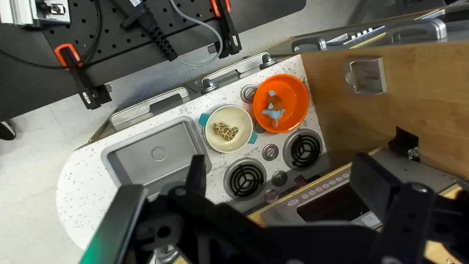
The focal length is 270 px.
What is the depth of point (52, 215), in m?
1.253
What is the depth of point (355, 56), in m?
0.591
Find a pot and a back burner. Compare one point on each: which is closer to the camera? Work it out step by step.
Pot: at (234, 115), depth: about 73.1 cm
Back burner: at (244, 178), depth: about 82.2 cm
Comparison: 73.1 < 82.2
Closer to the camera: pot
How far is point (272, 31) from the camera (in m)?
1.312
